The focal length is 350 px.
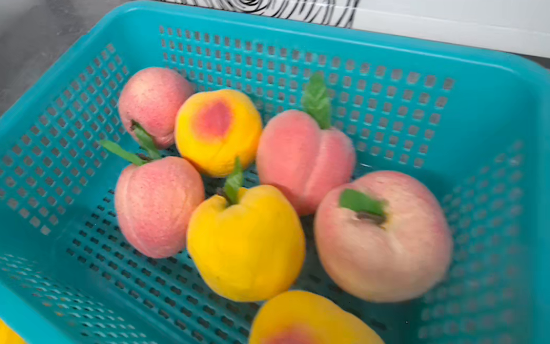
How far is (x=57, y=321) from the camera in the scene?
17.5 cm

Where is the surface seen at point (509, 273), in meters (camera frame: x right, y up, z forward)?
(0.105, -0.042, 0.198)

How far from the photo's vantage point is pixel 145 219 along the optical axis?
0.820 feet

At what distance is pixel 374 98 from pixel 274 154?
0.091 m

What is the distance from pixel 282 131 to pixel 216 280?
0.108 meters

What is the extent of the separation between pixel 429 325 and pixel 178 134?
208mm

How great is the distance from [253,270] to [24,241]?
201mm

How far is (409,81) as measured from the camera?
0.274 metres

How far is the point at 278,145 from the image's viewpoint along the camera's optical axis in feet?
0.868

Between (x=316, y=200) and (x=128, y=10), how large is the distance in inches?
9.81

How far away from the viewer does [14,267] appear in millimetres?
217

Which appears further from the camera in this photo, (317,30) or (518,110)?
(317,30)

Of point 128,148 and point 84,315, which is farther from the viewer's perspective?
point 128,148

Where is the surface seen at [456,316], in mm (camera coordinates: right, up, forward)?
(92, -70, 224)

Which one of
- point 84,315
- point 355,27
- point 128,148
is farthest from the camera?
point 355,27

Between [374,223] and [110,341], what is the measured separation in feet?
0.554

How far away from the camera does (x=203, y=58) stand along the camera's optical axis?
0.331 metres

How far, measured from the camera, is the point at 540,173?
0.680ft

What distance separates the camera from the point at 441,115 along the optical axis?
28.1 centimetres

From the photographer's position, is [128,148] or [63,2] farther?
[63,2]

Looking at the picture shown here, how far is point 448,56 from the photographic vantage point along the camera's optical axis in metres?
0.256

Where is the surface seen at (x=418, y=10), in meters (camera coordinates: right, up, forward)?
(0.159, 0.175, 0.434)

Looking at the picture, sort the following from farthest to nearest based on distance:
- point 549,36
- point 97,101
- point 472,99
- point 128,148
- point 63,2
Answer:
point 63,2, point 549,36, point 128,148, point 97,101, point 472,99
